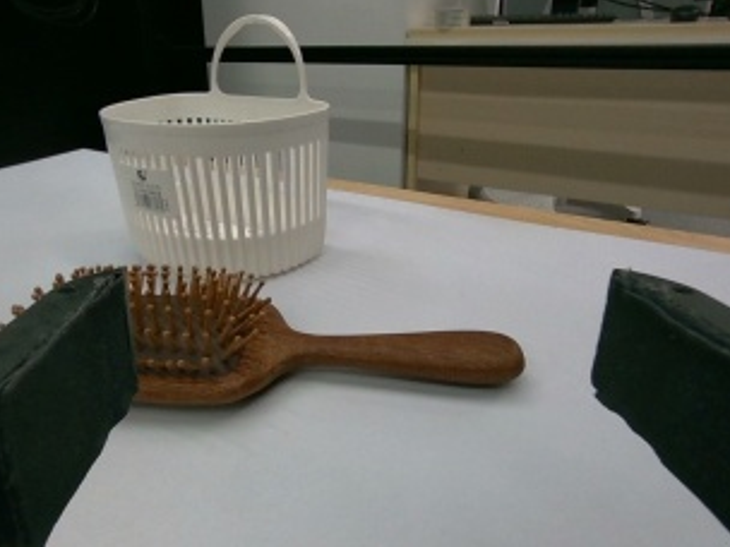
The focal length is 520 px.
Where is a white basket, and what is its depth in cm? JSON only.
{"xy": [219, 157], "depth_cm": 29.5}
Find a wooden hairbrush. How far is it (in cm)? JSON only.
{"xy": [217, 341], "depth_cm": 23.0}
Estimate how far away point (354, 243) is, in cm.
39.2
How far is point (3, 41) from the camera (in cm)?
99.4
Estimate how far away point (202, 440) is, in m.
0.210
